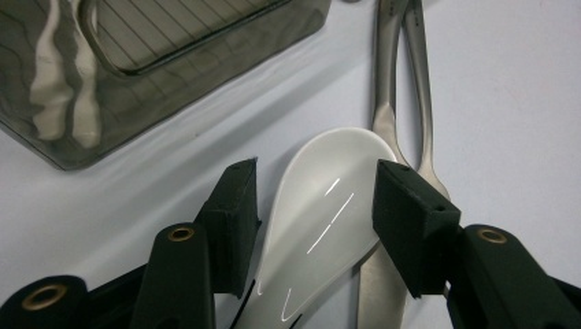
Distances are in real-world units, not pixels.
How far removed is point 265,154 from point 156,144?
4.7 cm

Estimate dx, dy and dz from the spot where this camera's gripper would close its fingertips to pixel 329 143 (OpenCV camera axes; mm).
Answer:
(5, -16, 2)

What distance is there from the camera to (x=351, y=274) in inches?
4.41

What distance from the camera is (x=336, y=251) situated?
10.1 cm

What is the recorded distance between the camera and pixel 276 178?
12.7 cm

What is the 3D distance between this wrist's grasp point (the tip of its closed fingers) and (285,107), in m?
0.048

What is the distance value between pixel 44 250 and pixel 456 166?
175 millimetres

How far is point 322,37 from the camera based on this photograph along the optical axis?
0.168m

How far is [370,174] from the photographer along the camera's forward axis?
0.366 ft

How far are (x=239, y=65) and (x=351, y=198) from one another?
0.081 m

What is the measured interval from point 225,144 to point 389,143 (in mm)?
76

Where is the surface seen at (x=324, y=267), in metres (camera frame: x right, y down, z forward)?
(0.011, 0.035, 0.101)

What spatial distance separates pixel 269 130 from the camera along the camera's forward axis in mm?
138

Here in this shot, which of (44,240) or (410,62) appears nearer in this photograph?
(44,240)

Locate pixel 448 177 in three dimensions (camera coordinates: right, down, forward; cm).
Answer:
(7.4, 0.6, 13.9)

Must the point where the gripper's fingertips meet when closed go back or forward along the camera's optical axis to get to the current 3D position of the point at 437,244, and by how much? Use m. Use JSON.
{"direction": "back", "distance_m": 0.047}

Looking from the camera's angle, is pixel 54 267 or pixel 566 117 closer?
pixel 54 267

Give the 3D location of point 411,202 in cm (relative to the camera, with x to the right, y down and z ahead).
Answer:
(2.9, 0.9, 7.2)

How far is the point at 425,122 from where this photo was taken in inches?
5.89

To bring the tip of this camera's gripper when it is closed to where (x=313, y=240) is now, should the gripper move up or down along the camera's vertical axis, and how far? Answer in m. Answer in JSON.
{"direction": "down", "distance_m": 0.019}

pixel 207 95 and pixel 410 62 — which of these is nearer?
pixel 207 95

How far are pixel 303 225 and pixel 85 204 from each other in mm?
85

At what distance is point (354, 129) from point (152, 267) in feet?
0.296

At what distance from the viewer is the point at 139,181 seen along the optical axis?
0.121 meters

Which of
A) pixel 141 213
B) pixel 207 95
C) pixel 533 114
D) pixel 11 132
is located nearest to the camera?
pixel 11 132

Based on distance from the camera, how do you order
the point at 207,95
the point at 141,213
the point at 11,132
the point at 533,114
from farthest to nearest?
the point at 533,114 > the point at 207,95 > the point at 141,213 > the point at 11,132

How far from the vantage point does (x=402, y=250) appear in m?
0.075
